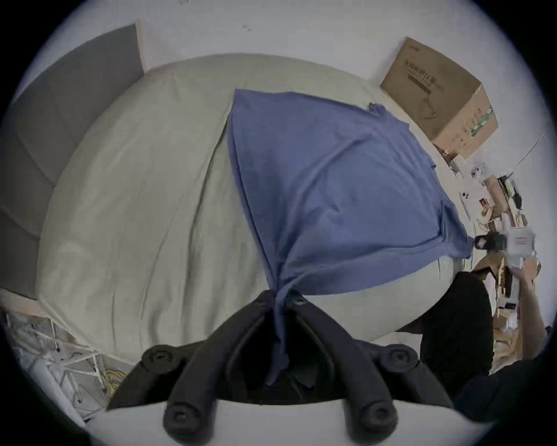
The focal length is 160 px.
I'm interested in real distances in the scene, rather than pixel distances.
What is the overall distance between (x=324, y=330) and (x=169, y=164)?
0.287 m

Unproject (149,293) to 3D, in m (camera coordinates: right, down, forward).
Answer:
(-0.154, 0.083, 0.146)

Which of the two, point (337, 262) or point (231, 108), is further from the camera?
point (231, 108)

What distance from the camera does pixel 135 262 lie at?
0.507 ft

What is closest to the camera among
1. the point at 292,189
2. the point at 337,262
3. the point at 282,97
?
the point at 337,262

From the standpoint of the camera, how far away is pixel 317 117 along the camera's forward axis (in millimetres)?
328

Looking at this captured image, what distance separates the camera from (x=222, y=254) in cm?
18.4

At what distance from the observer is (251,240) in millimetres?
197

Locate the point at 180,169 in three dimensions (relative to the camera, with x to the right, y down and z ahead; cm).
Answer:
(-15.1, -8.3, 21.6)

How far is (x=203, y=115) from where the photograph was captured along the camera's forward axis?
274 mm

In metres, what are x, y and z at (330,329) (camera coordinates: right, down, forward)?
(0.023, 0.048, 0.062)

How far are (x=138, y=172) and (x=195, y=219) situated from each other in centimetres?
15.2

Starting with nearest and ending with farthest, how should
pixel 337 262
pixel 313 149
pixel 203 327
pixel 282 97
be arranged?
pixel 203 327 → pixel 337 262 → pixel 313 149 → pixel 282 97

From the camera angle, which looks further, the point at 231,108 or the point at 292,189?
the point at 231,108

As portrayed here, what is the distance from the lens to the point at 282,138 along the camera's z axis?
0.892 feet

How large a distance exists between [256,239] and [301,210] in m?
0.071

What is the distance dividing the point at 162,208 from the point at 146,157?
0.407 ft

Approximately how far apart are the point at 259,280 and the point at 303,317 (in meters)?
0.115

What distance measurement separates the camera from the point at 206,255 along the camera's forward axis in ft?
0.586

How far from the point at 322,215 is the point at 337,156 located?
136mm

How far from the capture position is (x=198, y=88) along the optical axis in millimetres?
329

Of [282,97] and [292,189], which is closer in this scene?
[292,189]

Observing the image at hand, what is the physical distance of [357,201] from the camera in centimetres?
24.6
